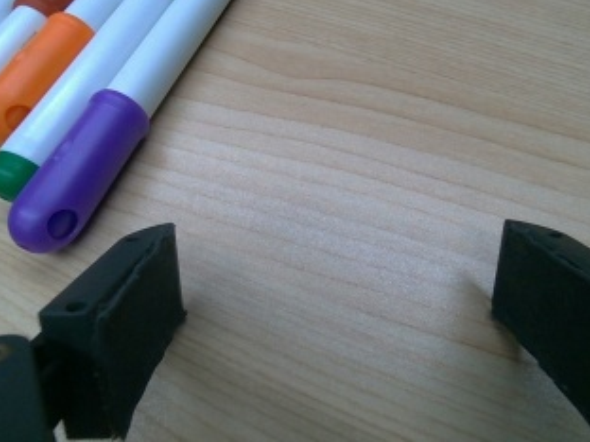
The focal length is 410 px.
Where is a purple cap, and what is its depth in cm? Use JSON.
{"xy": [55, 203], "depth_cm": 9.6}
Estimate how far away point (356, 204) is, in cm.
11.7
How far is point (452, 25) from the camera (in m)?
0.155
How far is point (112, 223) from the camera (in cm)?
11.4
